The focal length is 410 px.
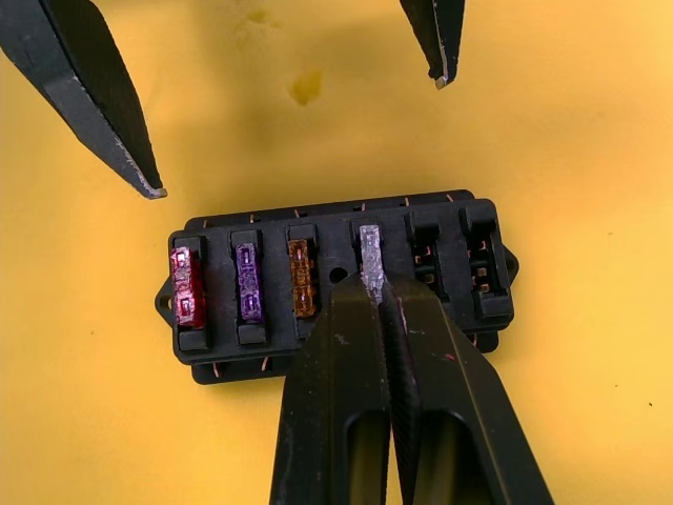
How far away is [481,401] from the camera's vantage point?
6.1 centimetres

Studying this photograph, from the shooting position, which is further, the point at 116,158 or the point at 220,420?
the point at 220,420

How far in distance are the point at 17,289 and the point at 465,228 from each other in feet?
0.464

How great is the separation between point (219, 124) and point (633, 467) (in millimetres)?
166

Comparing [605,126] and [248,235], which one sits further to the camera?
[605,126]

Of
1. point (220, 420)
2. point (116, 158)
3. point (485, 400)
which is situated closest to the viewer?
point (485, 400)

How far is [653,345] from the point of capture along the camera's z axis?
0.125 metres

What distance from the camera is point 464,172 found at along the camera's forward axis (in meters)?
0.137

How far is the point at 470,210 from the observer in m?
0.107

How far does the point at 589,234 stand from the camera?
0.132 meters

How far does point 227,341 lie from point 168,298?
0.099 ft

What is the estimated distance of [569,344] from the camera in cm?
12.6

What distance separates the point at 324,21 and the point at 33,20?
0.098 m

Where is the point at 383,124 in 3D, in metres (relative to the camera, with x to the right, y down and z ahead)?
(0.016, -0.044, 0.141)

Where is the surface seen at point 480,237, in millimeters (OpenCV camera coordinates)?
(38, -4, 110)

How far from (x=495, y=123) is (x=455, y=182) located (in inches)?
1.00

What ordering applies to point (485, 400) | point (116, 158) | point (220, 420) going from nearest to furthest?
point (485, 400)
point (116, 158)
point (220, 420)

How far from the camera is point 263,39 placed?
0.491 feet

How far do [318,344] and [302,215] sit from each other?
2.49 inches

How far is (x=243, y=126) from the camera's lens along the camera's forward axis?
143 mm

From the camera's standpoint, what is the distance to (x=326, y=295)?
0.349 feet

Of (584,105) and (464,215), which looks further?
(584,105)

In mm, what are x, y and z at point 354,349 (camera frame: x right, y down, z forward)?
(3, 16, 66)
